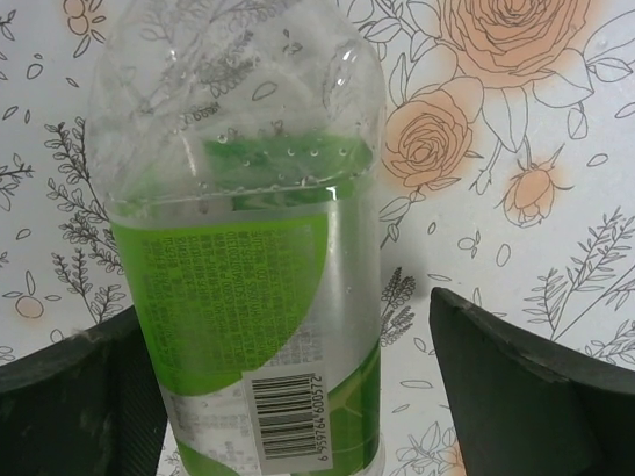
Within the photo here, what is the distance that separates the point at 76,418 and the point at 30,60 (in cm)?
9.3

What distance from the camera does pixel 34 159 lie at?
0.127m

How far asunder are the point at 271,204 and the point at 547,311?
0.422ft

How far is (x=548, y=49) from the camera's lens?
12.4 cm

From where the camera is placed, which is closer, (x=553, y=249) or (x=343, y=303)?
(x=343, y=303)

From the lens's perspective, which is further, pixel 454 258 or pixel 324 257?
pixel 454 258

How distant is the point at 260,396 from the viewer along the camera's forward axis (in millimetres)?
93

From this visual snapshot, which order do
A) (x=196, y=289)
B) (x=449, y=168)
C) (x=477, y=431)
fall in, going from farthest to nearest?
(x=449, y=168) → (x=477, y=431) → (x=196, y=289)

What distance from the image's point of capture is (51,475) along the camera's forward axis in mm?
71

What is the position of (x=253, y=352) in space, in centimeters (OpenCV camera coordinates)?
(-1.3, 2.2, 8.9)

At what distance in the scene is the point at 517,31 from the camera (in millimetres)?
121

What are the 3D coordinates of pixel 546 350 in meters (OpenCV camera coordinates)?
(0.048, 0.024, 0.097)

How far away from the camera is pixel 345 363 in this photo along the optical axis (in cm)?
9.2

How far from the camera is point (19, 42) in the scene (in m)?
0.113

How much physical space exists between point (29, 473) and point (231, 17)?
10.3cm

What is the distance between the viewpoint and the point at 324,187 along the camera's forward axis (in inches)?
3.17

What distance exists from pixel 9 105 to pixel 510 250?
156 millimetres

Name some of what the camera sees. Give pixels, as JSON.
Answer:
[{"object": "clear bottle", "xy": [251, 250]}]
